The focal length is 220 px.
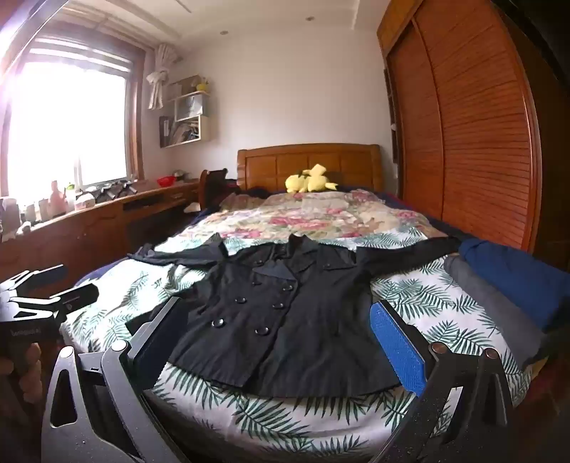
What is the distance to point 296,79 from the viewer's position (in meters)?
1.84

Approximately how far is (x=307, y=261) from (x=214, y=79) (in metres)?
2.37

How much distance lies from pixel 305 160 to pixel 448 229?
1542 mm

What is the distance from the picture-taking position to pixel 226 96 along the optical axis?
198.8 cm

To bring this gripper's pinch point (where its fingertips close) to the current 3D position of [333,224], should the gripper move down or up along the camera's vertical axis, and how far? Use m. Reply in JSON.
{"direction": "up", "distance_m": 0.096}

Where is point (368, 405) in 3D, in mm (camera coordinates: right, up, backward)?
(121, -230, -214)

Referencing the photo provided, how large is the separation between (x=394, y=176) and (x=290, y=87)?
141.4 centimetres

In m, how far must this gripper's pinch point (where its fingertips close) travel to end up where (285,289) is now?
0.43

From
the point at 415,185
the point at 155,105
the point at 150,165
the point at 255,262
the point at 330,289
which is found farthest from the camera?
the point at 150,165

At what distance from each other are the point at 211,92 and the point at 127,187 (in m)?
1.42

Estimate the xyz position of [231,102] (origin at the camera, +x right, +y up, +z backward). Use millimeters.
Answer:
(-514, 1439, -2006)

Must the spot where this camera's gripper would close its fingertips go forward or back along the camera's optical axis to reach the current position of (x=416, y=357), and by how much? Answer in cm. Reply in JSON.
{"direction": "back", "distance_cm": 6.8}

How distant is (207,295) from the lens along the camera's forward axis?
19.53 inches

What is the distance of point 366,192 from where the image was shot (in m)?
1.76

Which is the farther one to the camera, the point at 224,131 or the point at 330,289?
the point at 224,131

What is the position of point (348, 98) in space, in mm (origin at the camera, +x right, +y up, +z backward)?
(699, 1388, -1816)

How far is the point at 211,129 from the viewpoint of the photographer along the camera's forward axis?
2.13 meters

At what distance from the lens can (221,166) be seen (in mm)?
2248

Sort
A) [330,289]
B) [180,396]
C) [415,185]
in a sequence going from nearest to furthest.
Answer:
[180,396], [330,289], [415,185]

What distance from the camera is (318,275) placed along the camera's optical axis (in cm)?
60.2

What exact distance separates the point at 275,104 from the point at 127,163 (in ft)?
5.24

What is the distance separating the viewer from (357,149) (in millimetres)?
1922

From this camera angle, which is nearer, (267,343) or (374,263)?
(267,343)

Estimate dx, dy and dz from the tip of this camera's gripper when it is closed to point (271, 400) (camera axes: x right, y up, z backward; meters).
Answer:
(-0.011, -0.190, -0.111)

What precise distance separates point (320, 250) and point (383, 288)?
27.4cm

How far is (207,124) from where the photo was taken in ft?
6.72
